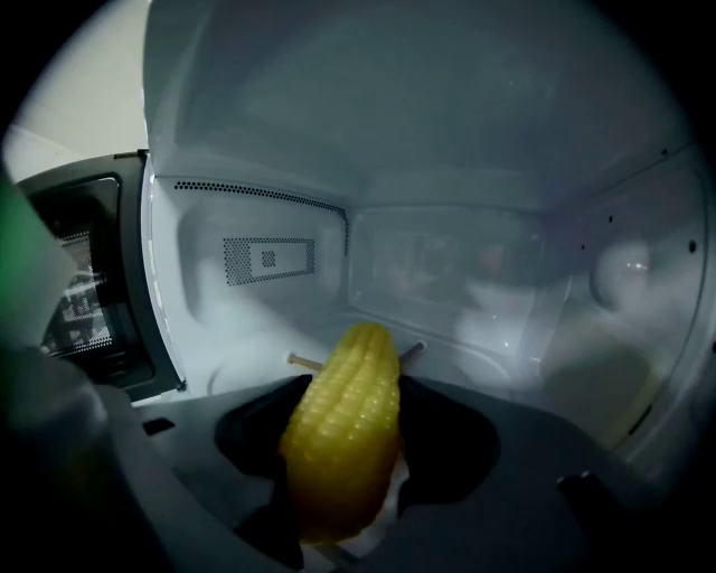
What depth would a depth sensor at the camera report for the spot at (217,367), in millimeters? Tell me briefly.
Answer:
Maybe 139 millimeters.
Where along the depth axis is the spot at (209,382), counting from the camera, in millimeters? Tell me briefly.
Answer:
The depth is 126 millimeters.
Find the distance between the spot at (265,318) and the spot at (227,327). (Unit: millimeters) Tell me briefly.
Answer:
Roughly 52 millimeters in a straight line.
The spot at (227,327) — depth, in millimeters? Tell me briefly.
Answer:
Approximately 162 millimeters.
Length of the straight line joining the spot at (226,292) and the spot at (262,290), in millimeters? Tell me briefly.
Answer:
The distance is about 47 millimeters.
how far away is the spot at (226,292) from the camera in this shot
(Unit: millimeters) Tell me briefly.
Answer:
Looks like 161 millimeters.
